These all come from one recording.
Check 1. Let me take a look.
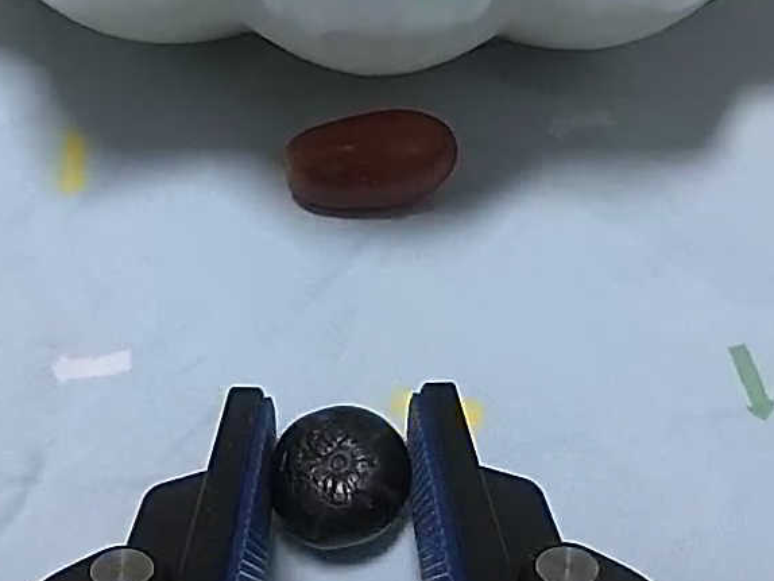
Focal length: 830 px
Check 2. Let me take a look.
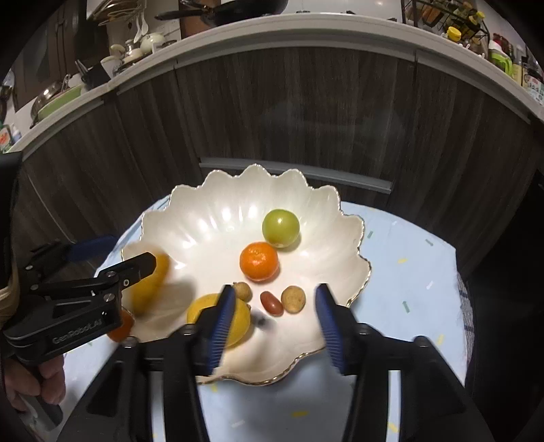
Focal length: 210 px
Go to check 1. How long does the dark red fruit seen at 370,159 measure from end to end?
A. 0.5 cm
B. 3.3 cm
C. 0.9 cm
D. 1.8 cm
B. 3.3 cm
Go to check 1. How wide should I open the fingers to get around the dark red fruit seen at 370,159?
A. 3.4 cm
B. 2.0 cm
B. 2.0 cm
